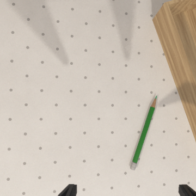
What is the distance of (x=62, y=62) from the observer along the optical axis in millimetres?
228

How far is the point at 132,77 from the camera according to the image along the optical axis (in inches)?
9.05

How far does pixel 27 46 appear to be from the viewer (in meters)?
0.228

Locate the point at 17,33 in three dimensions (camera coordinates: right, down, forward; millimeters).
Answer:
(-105, -86, 228)

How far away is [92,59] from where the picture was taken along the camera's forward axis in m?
0.229

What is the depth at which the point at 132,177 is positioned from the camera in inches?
8.86

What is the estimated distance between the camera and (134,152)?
0.226 metres

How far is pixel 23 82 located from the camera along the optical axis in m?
0.226

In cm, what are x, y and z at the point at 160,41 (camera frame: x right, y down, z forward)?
(9.2, -8.3, 23.2)

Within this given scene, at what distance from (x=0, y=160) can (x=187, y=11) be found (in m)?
0.333

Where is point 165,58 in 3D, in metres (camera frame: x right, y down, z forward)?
(0.100, -0.059, 0.232)

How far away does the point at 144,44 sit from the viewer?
0.761 ft

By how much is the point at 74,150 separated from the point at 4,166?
0.088 meters

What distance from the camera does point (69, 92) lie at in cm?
22.7
